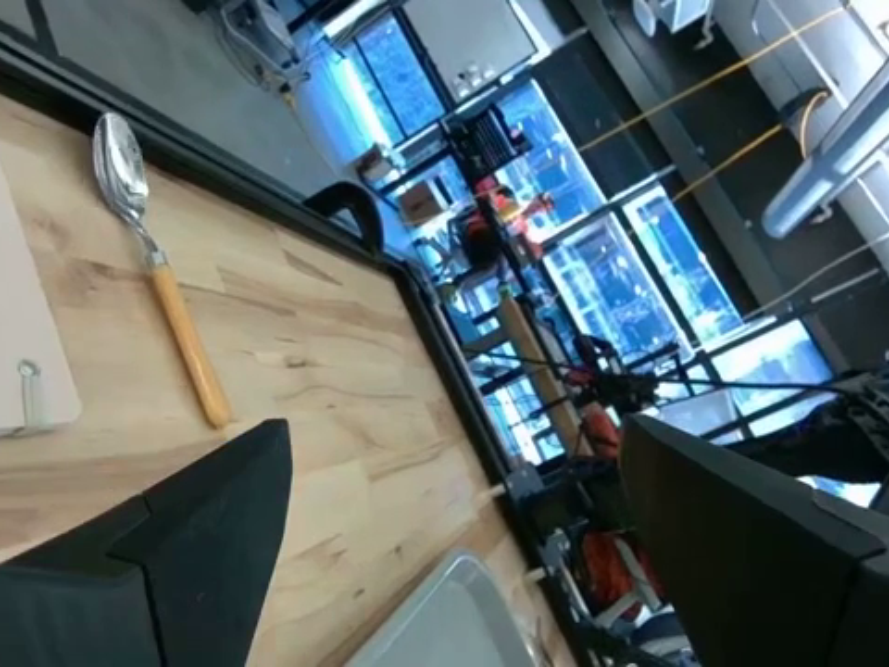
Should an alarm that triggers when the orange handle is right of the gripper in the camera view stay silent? yes
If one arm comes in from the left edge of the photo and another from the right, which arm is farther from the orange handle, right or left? right
